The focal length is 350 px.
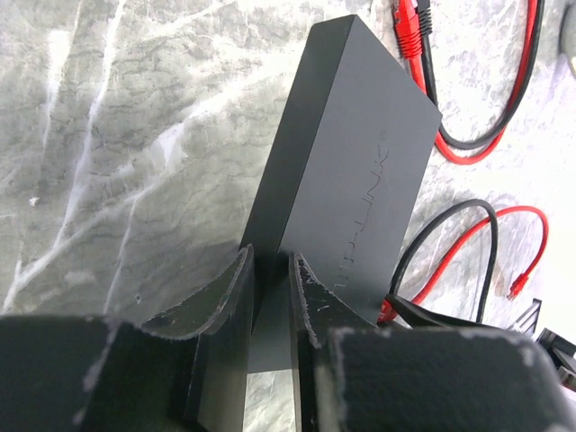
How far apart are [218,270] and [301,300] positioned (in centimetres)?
7.4

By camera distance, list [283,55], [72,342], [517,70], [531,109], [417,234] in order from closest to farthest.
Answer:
[72,342] → [283,55] → [417,234] → [517,70] → [531,109]

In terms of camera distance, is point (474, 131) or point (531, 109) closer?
point (474, 131)

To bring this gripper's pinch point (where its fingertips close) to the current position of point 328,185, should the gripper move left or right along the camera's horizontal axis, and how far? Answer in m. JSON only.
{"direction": "right", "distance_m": 0.025}

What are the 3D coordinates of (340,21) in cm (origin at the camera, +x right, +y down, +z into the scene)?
(2.4, -8.6, 15.3)

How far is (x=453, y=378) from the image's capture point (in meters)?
0.031

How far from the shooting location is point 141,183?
127 mm

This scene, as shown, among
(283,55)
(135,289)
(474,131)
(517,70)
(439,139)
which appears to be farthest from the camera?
(517,70)

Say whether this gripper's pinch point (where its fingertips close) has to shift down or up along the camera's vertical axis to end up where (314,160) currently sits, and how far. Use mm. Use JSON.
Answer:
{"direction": "up", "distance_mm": 42}

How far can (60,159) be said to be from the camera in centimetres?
10.9

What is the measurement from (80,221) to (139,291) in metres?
0.035

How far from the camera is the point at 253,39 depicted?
14.4 centimetres

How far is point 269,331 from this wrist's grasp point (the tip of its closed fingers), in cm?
3.2

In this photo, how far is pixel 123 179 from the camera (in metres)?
0.123

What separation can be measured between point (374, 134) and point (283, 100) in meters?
0.048

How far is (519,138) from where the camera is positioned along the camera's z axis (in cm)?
40.0

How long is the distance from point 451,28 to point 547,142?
0.343 meters

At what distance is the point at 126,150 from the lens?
0.397ft

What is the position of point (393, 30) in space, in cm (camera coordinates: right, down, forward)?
(6.3, -11.0, 20.5)

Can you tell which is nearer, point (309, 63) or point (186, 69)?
point (186, 69)

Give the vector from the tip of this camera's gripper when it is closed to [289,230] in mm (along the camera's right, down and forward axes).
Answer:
(7, -12, -1)

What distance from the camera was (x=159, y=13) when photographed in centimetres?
11.9

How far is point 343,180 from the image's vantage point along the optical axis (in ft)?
0.542

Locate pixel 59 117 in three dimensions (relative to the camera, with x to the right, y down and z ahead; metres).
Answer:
(-0.069, -0.031, 0.106)

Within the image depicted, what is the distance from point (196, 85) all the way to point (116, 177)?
4.5 centimetres

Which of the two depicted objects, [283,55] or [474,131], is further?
[474,131]

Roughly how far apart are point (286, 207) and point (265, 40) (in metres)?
0.071
